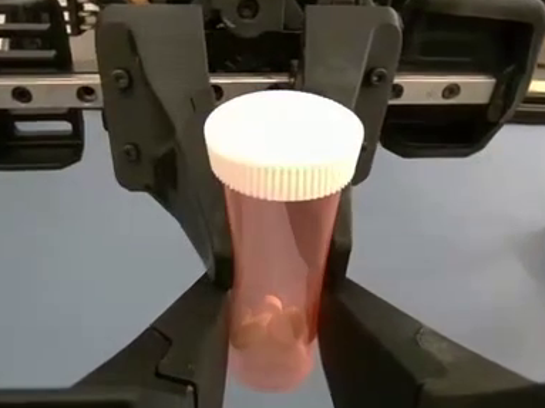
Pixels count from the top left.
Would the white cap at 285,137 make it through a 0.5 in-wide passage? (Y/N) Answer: N
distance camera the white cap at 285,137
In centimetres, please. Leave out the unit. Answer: 7.8
